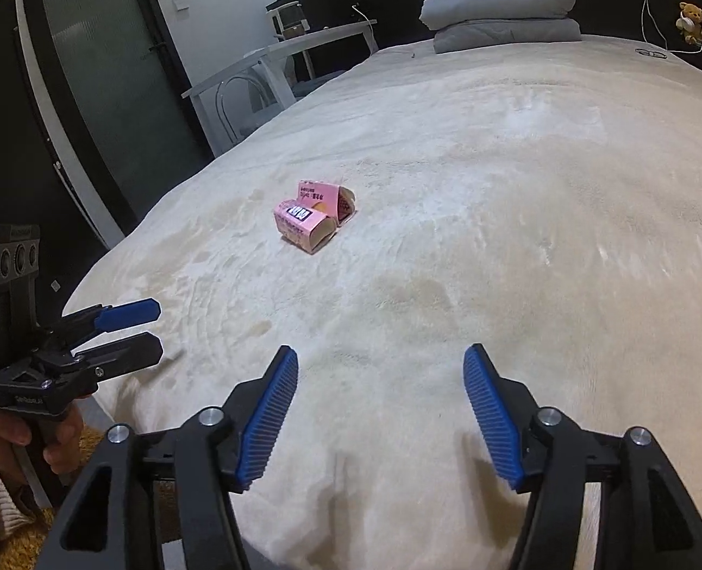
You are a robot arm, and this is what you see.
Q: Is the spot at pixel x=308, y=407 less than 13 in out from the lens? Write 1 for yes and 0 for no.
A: 1
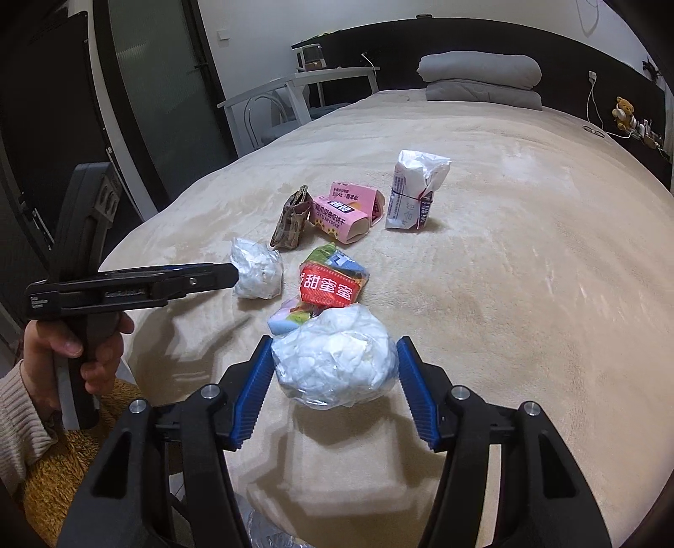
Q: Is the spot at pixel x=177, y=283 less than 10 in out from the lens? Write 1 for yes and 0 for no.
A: 1
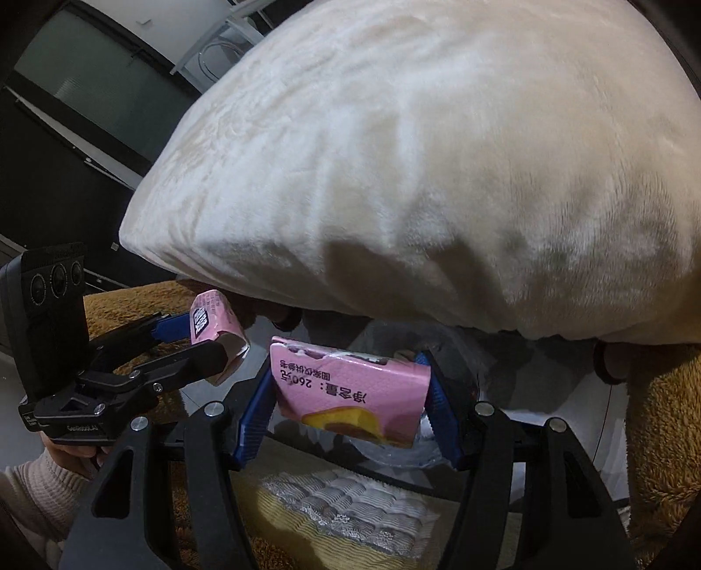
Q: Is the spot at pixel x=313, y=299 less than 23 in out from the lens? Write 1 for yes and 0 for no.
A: 1
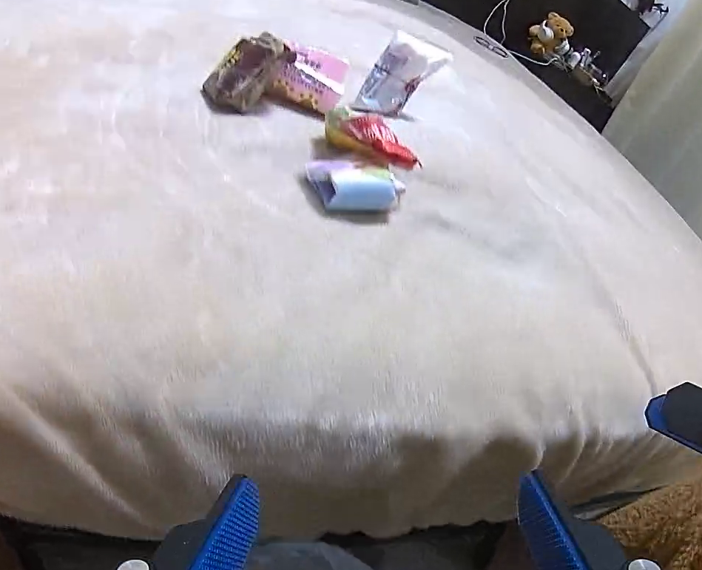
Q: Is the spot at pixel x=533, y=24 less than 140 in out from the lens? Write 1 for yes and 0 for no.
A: 1
